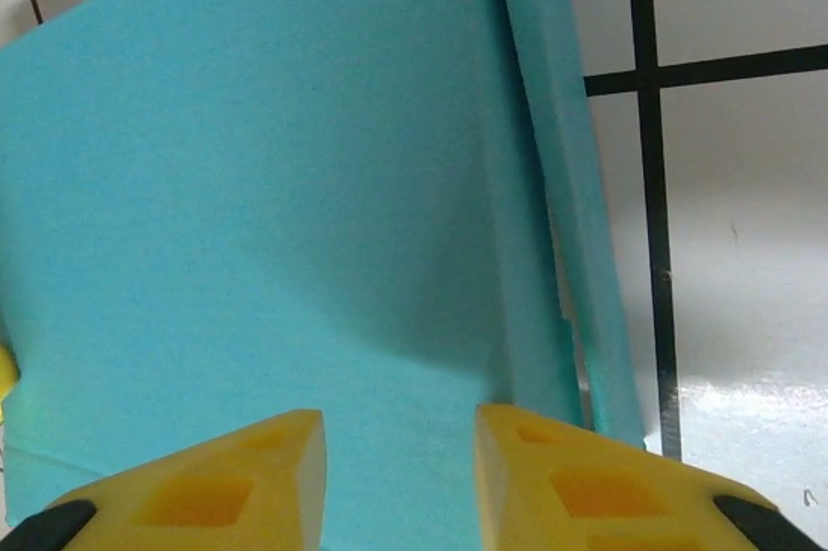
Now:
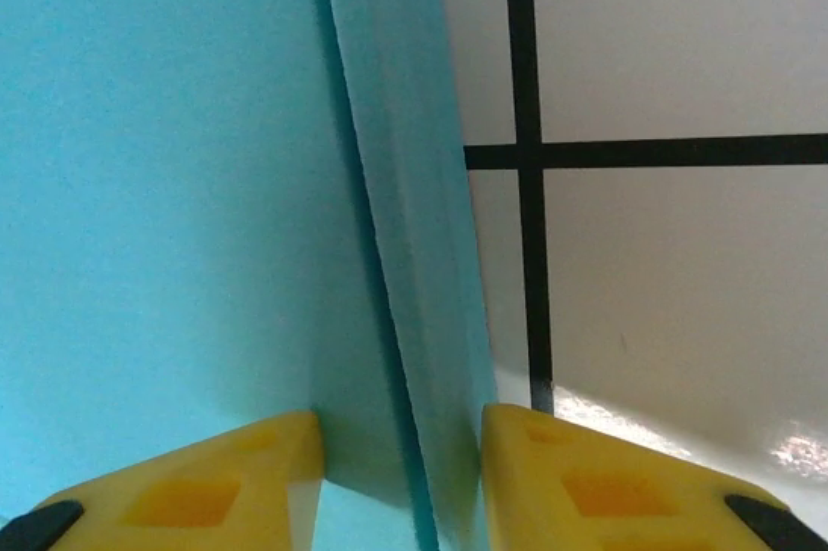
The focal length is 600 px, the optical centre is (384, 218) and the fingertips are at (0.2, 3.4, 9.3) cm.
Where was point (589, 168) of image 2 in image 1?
[705, 83]
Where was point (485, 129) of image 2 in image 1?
[606, 60]
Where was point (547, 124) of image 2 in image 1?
[663, 49]
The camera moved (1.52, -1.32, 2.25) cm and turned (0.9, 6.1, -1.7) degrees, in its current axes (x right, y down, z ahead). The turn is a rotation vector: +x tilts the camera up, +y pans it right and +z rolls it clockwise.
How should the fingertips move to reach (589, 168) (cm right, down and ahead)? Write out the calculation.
Match in image 1: (705, 83)
Lens distortion: small
With the camera's turn undone = (705, 83) rotated by (-0.9, -6.1, 1.7) degrees = (630, 107)
Parallax in y = 107 - 168 = -61 px
Pixels from centre = 107 - 218 = -111 px
Depth = (focal length × move down - pixels from centre × move ahead) / parallax = (600 × (-1.32) - (-111) × 2.25) / (-61) = (-792 - (-249.75)) / (-61) = -542.25 / (-61) = 8.9 cm
Right of the camera = (x - centre x) × depth / focal length = (589 - 384) × 8.9 / 600 = 3.0 cm
Down from the camera = (y - centre y) × depth / focal length = (168 - 218) × 8.9 / 600 = -0.7 cm
From the fingertips = (right, down, depth) - fingertips = (3.0, -0.7, 8.9) - (0.2, 3.4, 9.3) = (2.8, -4.1, -0.4) cm
Would closing now pinch that exact spot? no
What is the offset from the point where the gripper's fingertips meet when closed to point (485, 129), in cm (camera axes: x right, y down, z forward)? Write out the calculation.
Match in image 1: (606, 60)
Lens distortion: small
With the camera's turn undone = (606, 60) rotated by (-0.9, -6.1, 1.7) degrees = (539, 81)
Parallax in x = 539 - 485 = 54 px
Pixels from centre = 539 - 384 = 155 px
Depth = (focal length × move right - pixels from centre × move ahead) / parallax = (600 × 1.52 - 155 × 2.25) / 54 = (912 - 348.75) / 54 = 563.25 / 54 = 10.4 cm
Right of the camera = (x - centre x) × depth / focal length = (485 - 384) × 10.4 / 600 = 1.8 cm
Down from the camera = (y - centre y) × depth / focal length = (129 - 218) × 10.4 / 600 = -1.5 cm
From the fingertips = (right, down, depth) - fingertips = (1.8, -1.5, 10.4) - (0.2, 3.4, 9.3) = (1.6, -4.9, 1.1) cm
Would closing now pinch that exact spot? no
